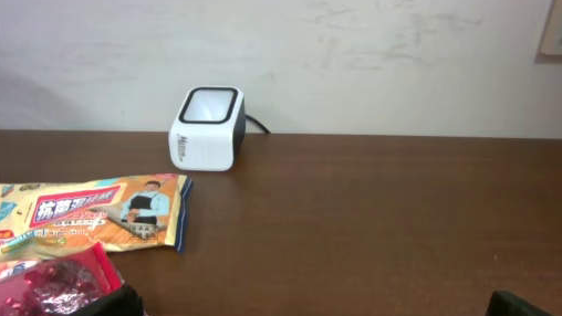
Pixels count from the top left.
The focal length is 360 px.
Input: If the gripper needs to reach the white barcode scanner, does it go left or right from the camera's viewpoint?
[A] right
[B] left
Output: B
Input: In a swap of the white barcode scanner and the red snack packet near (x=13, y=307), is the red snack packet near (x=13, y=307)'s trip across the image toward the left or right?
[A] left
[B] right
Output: B
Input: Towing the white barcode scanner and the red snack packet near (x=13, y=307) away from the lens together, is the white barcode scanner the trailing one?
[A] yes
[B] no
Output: B
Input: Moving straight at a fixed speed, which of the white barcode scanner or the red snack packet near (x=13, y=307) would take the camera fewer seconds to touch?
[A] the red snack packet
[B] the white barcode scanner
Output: A
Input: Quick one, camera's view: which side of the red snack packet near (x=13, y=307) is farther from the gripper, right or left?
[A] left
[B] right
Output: A
